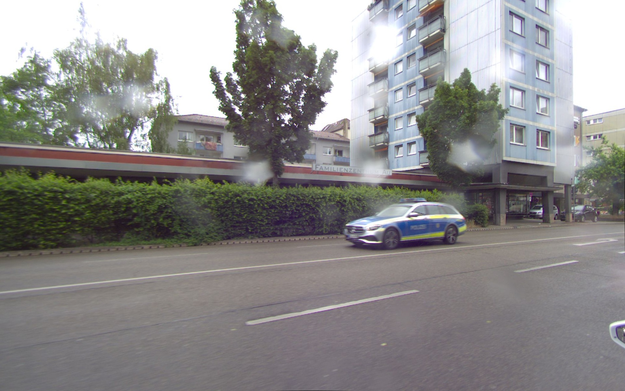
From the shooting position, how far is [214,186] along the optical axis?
43.7 ft

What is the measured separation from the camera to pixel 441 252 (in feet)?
29.9

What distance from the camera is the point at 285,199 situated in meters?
14.6

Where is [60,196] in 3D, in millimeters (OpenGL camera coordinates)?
(-8334, 27, -10500)

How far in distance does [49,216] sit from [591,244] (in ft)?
59.3

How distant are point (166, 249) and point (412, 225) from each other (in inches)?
319

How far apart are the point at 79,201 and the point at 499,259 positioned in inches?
512

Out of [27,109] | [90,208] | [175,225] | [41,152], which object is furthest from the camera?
[27,109]

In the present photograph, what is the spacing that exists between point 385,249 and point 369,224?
55.2 inches

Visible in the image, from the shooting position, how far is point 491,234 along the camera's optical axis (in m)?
14.7

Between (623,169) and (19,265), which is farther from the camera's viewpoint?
(623,169)

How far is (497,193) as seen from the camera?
23896mm

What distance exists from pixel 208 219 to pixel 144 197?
8.06 feet

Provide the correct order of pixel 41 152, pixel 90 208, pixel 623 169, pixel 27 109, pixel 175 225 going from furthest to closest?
1. pixel 623 169
2. pixel 27 109
3. pixel 41 152
4. pixel 175 225
5. pixel 90 208

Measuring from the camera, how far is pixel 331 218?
52.3ft

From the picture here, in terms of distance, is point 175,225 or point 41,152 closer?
point 175,225

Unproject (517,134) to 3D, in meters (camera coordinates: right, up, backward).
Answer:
(16.23, 4.85, -25.68)

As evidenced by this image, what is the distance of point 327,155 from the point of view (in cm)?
5556

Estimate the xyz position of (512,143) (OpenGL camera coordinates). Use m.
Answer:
(15.11, 4.01, -24.52)

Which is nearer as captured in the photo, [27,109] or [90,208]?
[90,208]

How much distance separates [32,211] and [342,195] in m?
11.9

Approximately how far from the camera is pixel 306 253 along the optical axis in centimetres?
897

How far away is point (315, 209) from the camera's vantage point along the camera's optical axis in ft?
50.9
